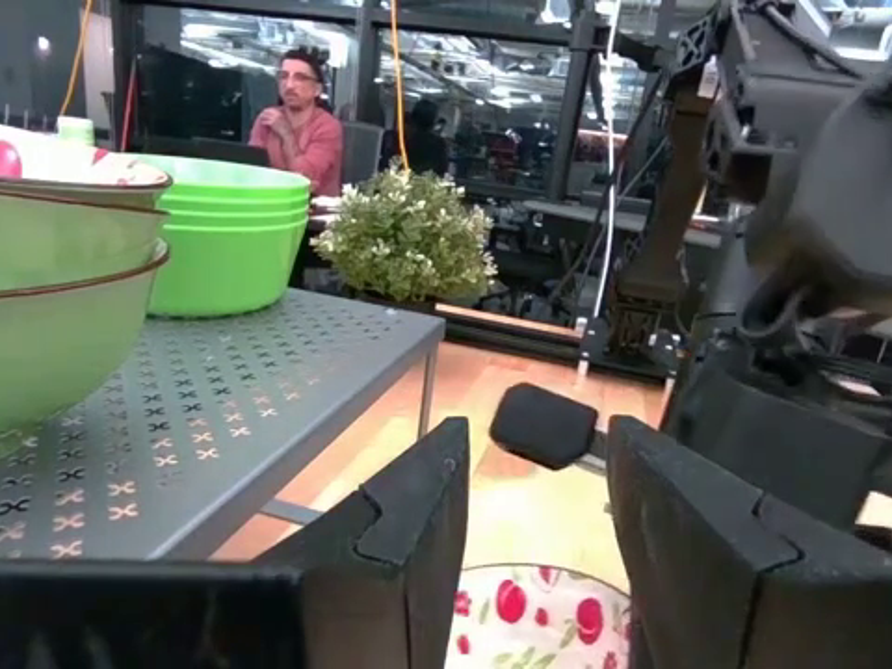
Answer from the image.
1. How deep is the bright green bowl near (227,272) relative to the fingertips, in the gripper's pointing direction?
17.8 centimeters
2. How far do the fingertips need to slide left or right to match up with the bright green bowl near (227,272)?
12.6 centimeters to the left
